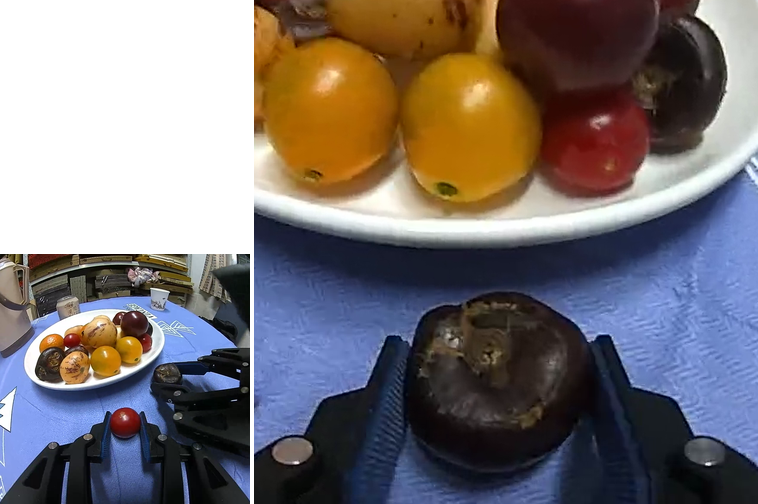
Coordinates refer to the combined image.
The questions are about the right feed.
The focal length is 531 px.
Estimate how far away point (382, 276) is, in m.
0.14
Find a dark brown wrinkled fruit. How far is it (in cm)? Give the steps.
Position in the image: (500, 378)
Edge pixels: (407, 382), (591, 382)
Size in the image = 591 - 407 = 184 px
True size ~ 3.9 cm
Depth = focal length * true size / size in the image = 531 * 3.9 / 184 = 11.3 cm
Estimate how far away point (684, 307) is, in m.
0.14
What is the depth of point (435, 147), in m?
0.13
